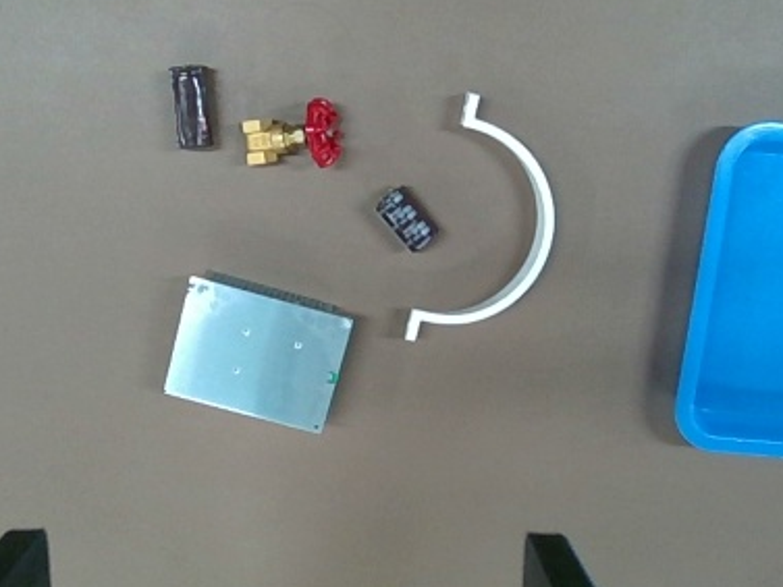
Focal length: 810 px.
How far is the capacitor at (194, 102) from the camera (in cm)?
61.0
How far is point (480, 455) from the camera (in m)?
0.684
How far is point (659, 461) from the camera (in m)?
0.682
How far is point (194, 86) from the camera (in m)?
0.613
